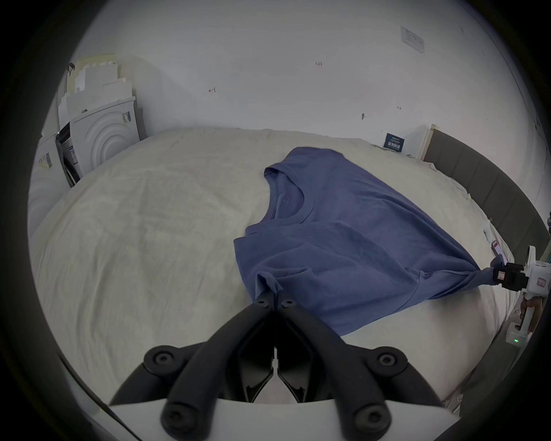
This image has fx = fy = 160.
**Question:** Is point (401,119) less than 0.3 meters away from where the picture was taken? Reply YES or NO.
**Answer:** NO

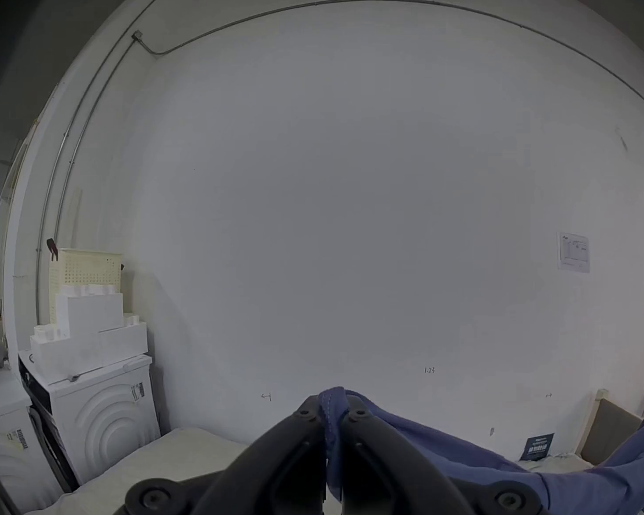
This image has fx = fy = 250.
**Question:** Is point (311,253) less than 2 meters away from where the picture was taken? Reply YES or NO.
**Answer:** YES

